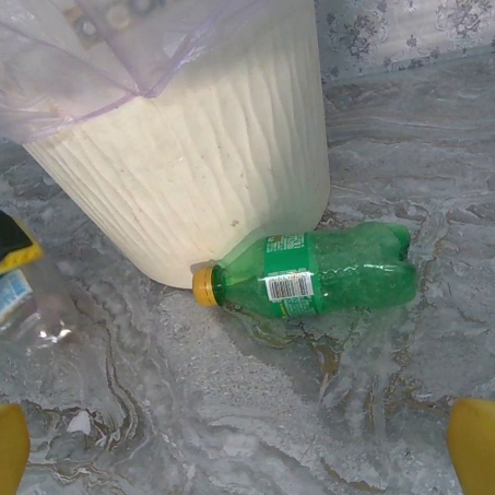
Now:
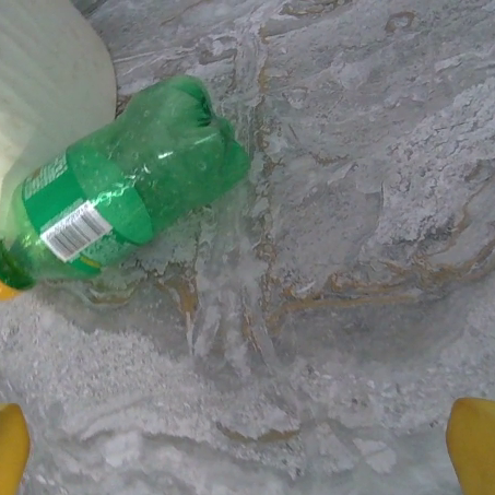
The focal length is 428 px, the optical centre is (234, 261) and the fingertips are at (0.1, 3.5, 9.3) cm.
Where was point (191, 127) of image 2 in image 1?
[394, 258]
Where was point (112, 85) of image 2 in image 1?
[326, 201]
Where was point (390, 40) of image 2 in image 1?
out of view
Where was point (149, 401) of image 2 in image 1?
[273, 421]
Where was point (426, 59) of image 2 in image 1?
out of view
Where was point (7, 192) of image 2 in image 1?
[247, 241]
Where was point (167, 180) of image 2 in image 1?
[365, 282]
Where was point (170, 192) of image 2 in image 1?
[362, 291]
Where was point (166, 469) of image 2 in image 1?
[269, 474]
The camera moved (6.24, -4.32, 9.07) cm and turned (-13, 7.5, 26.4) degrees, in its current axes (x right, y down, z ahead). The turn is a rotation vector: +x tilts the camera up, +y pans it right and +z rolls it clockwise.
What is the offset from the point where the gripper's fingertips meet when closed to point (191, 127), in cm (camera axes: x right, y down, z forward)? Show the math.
Match in image 1: (394, 258)
Lens distortion: small
Corrected for the turn = (394, 258) rotated by (13, -7.5, -26.4) degrees = (300, 105)
Parallax in x = 300 − 191 = 109 px
Pixels from centre = 300 − 234 = 66 px
Depth = (focal length × move right − pixels from centre × move ahead) ÷ parallax = (428 × 6.24 − 66 × 9.07) ÷ 109 = (2670.72 − 598.62) ÷ 109 = 2072.1 ÷ 109 = 19.0 cm
Right of the camera = (x − centre x) × depth ÷ focal length = (191 − 234) × 19.0 ÷ 428 = -1.9 cm
Down from the camera = (y − centre y) × depth ÷ focal length = (127 − 261) × 19.0 ÷ 428 = -5.9 cm
From the fingertips = (right, down, depth) − fingertips = (-1.9, -5.9, 19.0) − (0.1, 3.5, 9.3) = (-2.0, -9.4, 9.7) cm
Between the fingers? no
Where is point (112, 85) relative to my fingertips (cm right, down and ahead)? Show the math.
Match in image 1: (326, 201)
Lens distortion: small
Corrected for the turn = (326, 201) rotated by (13, -7.5, -26.4) degrees = (214, 77)
Parallax in x = 214 − 112 = 102 px
Pixels from centre = 214 − 234 = -20 px
Depth = (focal length × move right − pixels from centre × move ahead) ÷ parallax = (428 × 6.24 − (-20) × 9.07) ÷ 102 = (2670.72 − (-181.4)) ÷ 102 = 2852.12 ÷ 102 = 28.0 cm
Right of the camera = (x − centre x) × depth ÷ focal length = (112 − 234) × 28.0 ÷ 428 = -8.0 cm
Down from the camera = (y − centre y) × depth ÷ focal length = (85 − 261) × 28.0 ÷ 428 = -11.5 cm
From the fingertips = (right, down, depth) − fingertips = (-8.0, -11.5, 28.0) − (0.1, 3.5, 9.3) = (-8.1, -15.0, 18.7) cm
Between the fingers? no
